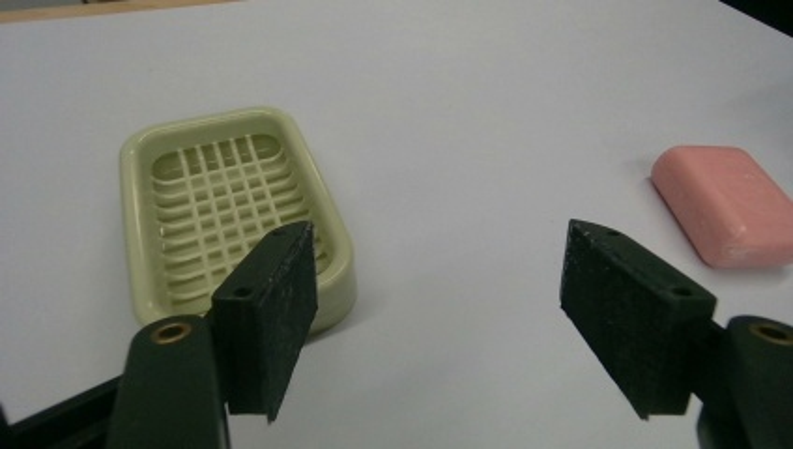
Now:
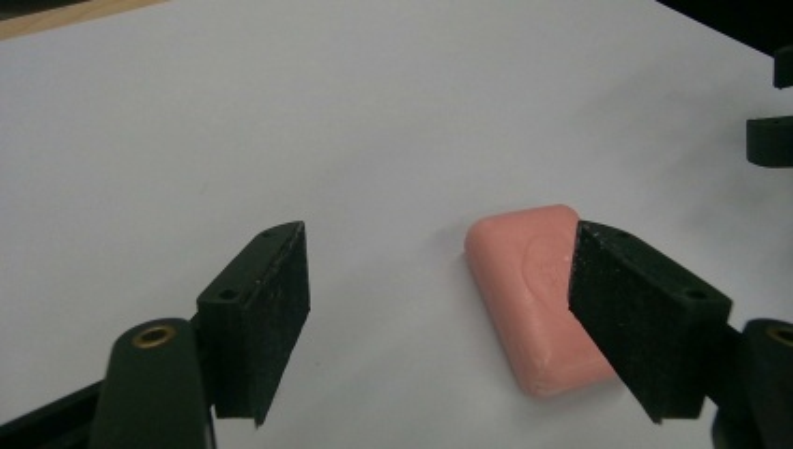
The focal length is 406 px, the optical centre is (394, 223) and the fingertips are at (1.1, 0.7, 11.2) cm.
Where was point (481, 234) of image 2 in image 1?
[677, 155]
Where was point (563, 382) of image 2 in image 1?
[753, 245]
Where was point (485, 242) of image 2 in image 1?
[681, 160]
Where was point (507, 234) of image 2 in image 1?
[698, 158]
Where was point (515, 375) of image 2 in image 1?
[697, 251]
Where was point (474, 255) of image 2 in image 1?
[668, 170]
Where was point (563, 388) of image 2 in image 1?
[752, 251]
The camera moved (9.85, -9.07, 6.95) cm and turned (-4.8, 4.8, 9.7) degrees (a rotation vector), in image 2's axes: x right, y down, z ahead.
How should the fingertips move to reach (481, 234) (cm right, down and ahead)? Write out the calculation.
Same point in image 1: (677, 155)
Lens distortion: small
Without the rotation = (677, 155) rotated by (4.8, -4.8, -9.7) degrees = (617, 81)
Parallax in y = 81 - 234 = -153 px
Pixels from centre = 81 - 223 = -142 px
Depth = (focal length · move down - pixels from centre · move ahead) / parallax = (406 · (-9.07) - (-142) · 6.95) / (-153) = (-3682.42 - (-986.9)) / (-153) = -2695.52 / (-153) = 17.6 cm
Right of the camera = (x - centre x) · depth / focal length = (481 - 394) · 17.6 / 406 = 3.8 cm
Down from the camera = (y - centre y) · depth / focal length = (234 - 223) · 17.6 / 406 = 0.5 cm
From the fingertips = (right, down, depth) - fingertips = (3.8, 0.5, 17.6) - (1.1, 0.7, 11.2) = (2.7, -0.2, 6.4) cm
Between the fingers? no
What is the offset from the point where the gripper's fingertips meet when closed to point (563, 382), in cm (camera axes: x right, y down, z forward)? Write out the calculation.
Same point in image 1: (753, 245)
Lens distortion: small
Without the rotation = (753, 245) rotated by (4.8, -4.8, -9.7) degrees = (694, 156)
Parallax in y = 156 - 382 = -226 px
Pixels from centre = 156 - 223 = -67 px
Depth = (focal length · move down - pixels from centre · move ahead) / parallax = (406 · (-9.07) - (-67) · 6.95) / (-226) = (-3682.42 - (-465.65)) / (-226) = -3216.77 / (-226) = 14.2 cm
Right of the camera = (x - centre x) · depth / focal length = (563 - 394) · 14.2 / 406 = 5.9 cm
Down from the camera = (y - centre y) · depth / focal length = (382 - 223) · 14.2 / 406 = 5.6 cm
From the fingertips = (right, down, depth) - fingertips = (5.9, 5.6, 14.2) - (1.1, 0.7, 11.2) = (4.8, 4.9, 3.0) cm
Between the fingers? no
